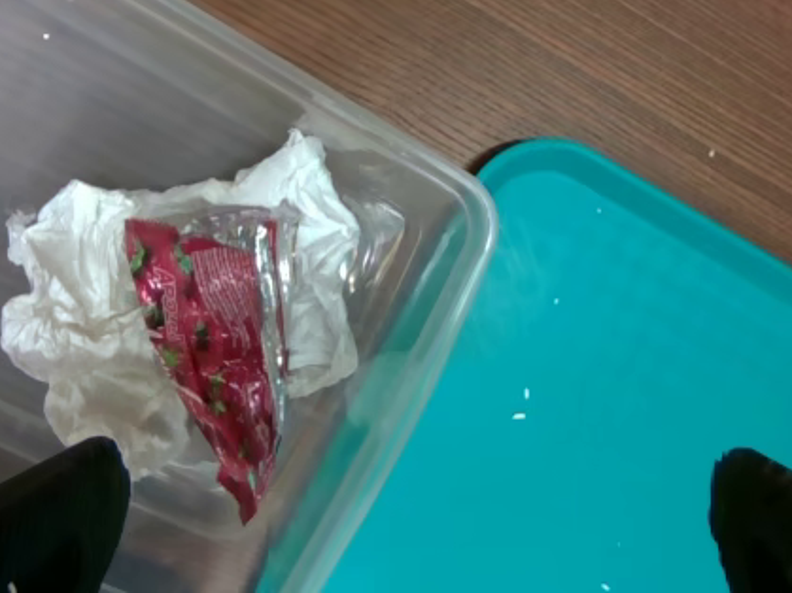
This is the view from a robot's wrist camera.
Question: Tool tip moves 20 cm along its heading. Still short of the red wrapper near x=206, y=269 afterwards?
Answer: No.

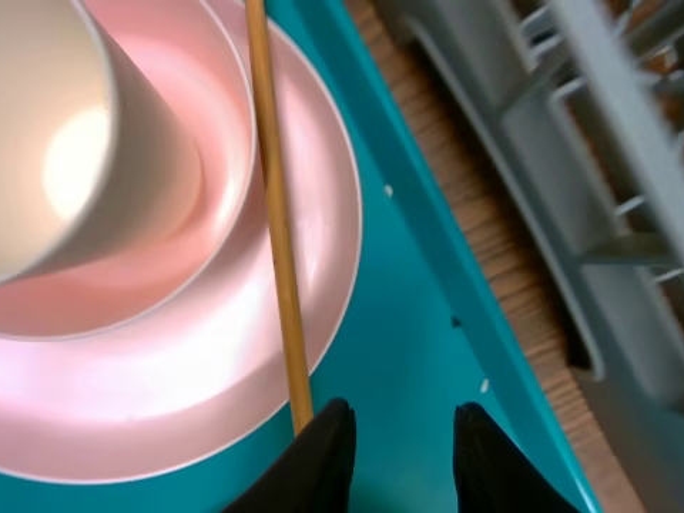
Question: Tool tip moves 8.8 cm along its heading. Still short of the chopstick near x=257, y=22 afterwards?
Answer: Yes.

